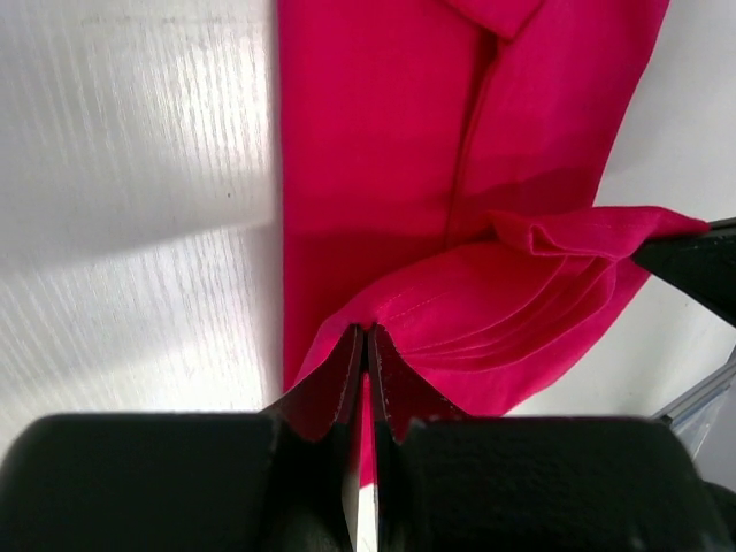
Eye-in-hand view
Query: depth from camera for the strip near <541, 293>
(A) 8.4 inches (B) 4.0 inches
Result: (A) 8.4 inches
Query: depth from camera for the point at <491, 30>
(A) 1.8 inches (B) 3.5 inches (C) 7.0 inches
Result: (C) 7.0 inches
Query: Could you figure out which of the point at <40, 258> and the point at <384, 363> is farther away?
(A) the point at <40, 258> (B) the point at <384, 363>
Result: (A) the point at <40, 258>
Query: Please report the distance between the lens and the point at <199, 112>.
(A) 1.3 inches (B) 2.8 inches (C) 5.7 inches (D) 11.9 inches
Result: (C) 5.7 inches
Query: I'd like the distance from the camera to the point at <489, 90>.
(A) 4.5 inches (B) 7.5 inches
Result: (B) 7.5 inches
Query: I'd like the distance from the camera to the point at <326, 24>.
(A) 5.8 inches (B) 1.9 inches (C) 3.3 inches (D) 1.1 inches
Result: (A) 5.8 inches
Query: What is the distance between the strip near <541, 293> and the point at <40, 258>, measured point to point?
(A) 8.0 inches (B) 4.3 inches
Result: (A) 8.0 inches
